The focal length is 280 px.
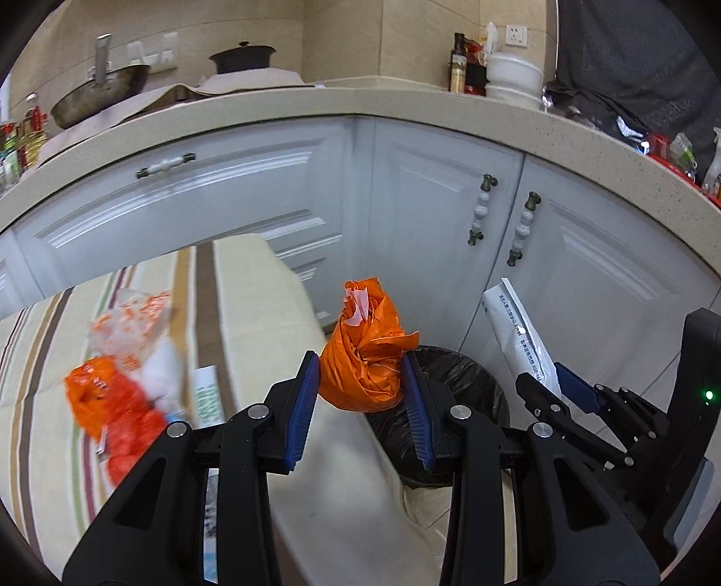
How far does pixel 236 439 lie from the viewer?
62mm

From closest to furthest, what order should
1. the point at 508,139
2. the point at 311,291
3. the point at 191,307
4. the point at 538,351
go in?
the point at 538,351
the point at 191,307
the point at 508,139
the point at 311,291

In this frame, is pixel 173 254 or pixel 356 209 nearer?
pixel 173 254

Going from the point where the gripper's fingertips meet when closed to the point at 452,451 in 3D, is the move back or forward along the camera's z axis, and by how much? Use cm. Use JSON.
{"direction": "back", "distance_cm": 6.8}

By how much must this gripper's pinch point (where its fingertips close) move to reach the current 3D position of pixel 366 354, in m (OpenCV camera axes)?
(0.002, -0.009, -0.017)

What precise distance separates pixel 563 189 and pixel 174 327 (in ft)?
1.620

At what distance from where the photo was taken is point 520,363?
0.593ft

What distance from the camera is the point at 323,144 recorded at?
21.76 inches

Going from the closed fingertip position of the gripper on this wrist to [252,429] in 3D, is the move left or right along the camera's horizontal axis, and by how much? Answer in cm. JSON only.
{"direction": "left", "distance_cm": 3.0}

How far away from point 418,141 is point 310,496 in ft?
1.741

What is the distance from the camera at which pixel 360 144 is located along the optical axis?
585 mm

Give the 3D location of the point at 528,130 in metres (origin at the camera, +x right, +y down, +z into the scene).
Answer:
(0.211, -0.203, 0.261)

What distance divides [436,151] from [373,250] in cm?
32.8

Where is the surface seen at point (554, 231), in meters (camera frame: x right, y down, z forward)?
(0.269, -0.084, 0.314)

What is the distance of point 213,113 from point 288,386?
1.631 feet

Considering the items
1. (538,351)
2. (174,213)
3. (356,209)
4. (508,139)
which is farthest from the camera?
(356,209)

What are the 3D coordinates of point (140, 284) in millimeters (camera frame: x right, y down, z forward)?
(-301, -10, 292)

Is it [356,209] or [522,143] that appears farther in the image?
[356,209]

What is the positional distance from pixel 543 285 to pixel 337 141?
51.3 centimetres

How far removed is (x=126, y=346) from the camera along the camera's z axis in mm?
167

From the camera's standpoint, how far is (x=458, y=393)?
501mm

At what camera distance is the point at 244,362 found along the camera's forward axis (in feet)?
0.710

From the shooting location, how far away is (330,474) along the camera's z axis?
15.1 centimetres

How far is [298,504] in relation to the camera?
0.132 metres

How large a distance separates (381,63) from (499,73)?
0.337 metres

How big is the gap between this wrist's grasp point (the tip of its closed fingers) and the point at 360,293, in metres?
0.034
